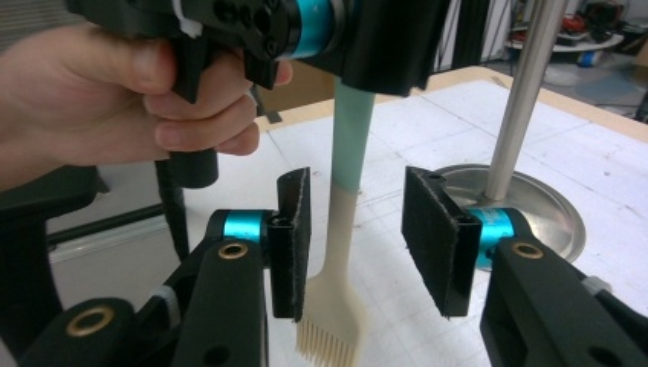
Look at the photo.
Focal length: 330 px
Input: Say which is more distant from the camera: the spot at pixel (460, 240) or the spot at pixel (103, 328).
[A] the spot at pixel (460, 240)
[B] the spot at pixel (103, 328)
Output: A
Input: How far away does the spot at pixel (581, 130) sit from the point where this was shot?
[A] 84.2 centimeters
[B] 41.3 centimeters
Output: B
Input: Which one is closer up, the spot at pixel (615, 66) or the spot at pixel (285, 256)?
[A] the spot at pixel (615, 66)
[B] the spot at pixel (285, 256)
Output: B
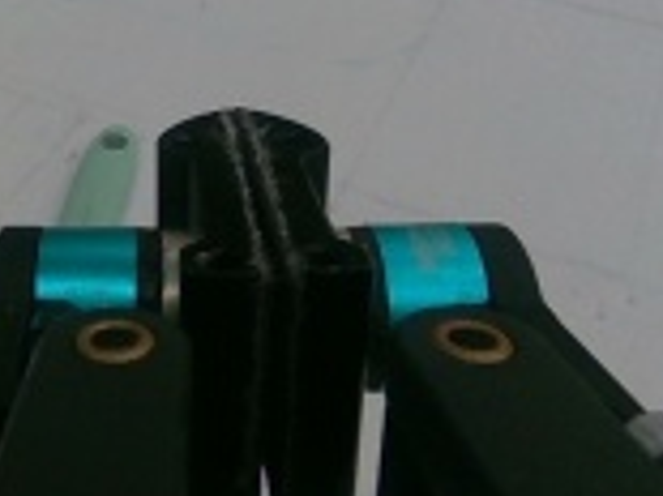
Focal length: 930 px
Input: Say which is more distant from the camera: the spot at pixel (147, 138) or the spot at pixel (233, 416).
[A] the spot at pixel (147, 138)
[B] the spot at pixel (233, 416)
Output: A
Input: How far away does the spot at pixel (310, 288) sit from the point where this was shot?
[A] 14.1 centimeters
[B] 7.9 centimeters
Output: B
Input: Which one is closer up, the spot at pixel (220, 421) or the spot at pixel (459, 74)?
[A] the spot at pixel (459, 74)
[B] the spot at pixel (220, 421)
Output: B
